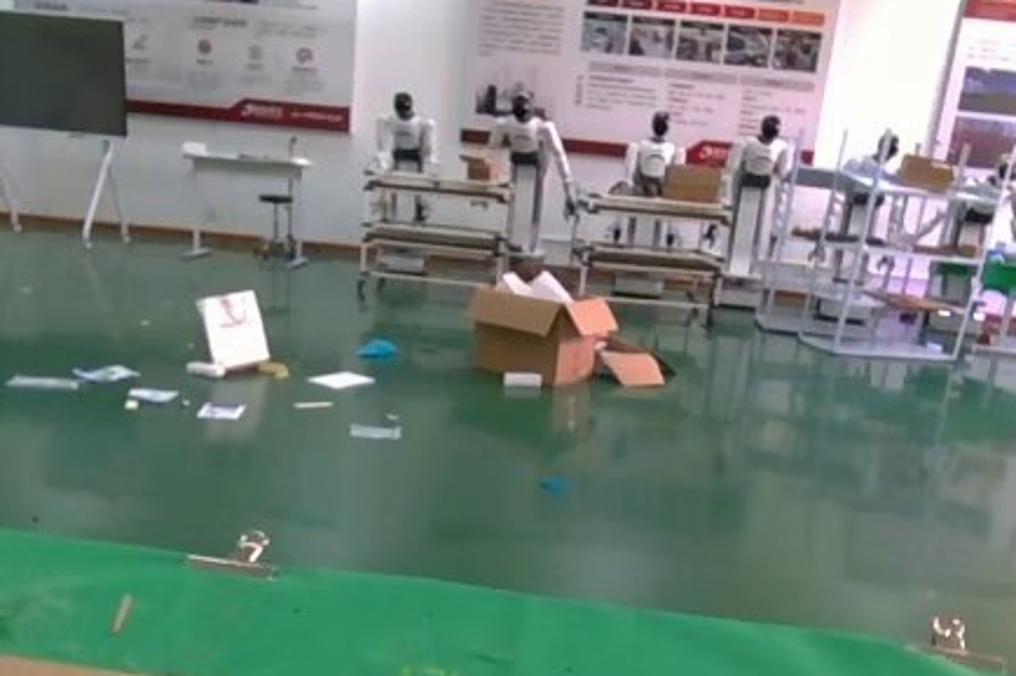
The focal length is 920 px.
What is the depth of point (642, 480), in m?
3.35
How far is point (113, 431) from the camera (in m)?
3.27
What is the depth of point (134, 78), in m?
5.92
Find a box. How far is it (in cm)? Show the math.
Position in the image: (523, 335)
Edges: (473, 331), (594, 345)
Size in the image = √((594 - 473)² + (345 - 331)²) = 122 px
Actual size ≈ 57.2 cm
Distance from the camera = focal length × actual size / size in the image = 920 × 57.2 / 122 = 431.3 cm
